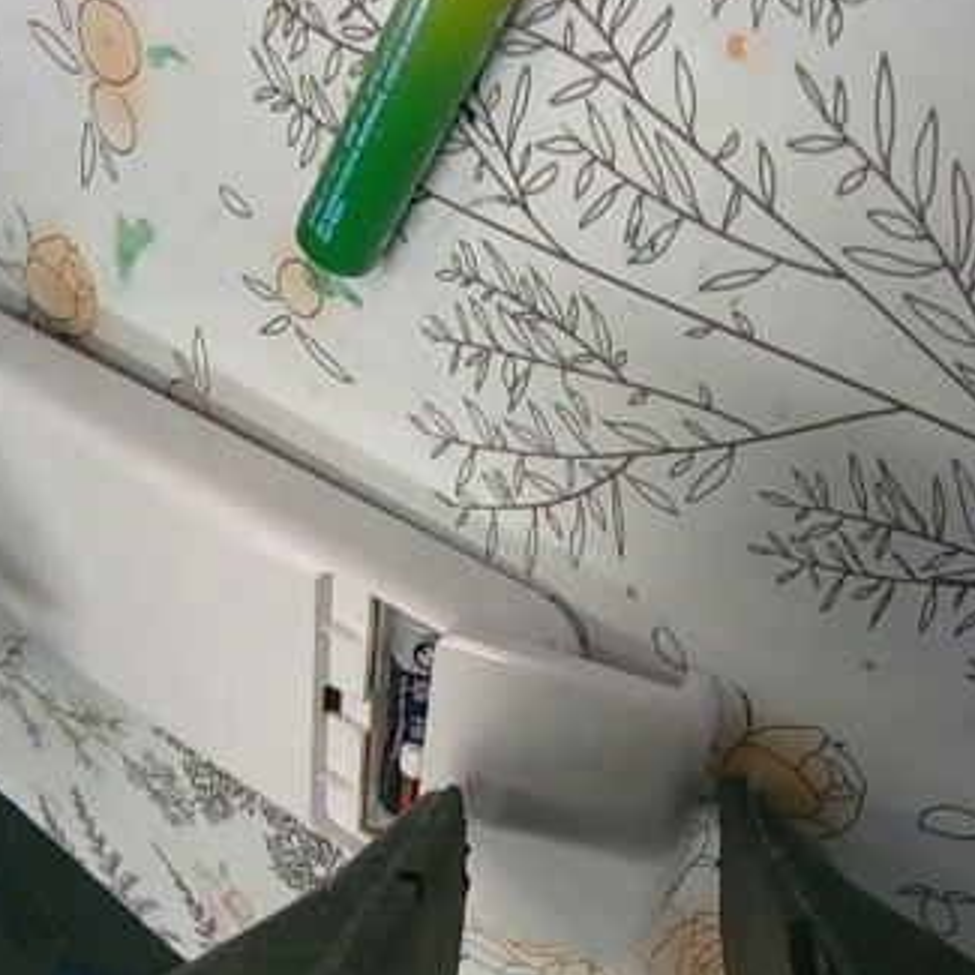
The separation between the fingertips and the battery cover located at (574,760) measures 8 millimetres.
